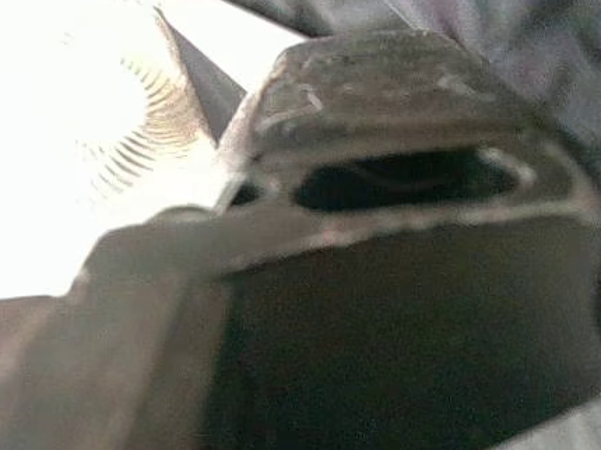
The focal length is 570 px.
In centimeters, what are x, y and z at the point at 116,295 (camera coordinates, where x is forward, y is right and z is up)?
(7.4, -2.3, -0.9)

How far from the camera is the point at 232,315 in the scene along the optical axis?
0.07 meters

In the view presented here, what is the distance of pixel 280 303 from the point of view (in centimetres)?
7.4

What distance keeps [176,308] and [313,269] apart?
0.058 feet

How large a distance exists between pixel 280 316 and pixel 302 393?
1.1 centimetres

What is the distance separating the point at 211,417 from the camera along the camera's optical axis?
6.8 cm

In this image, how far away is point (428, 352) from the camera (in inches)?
3.10

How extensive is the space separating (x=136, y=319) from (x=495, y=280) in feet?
0.15

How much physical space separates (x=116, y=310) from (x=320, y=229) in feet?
0.09

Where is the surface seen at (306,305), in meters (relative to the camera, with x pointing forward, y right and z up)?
(0.075, 0.001, -0.010)

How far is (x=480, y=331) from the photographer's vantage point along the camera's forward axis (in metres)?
0.08

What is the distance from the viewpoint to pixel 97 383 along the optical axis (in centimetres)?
6.5

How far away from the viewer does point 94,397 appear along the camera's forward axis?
64 millimetres

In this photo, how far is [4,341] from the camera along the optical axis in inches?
2.81

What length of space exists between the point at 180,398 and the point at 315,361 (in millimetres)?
19

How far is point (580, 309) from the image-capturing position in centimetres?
6.9

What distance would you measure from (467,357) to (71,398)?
49mm

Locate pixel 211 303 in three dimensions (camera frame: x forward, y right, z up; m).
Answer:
(0.071, -0.011, -0.009)
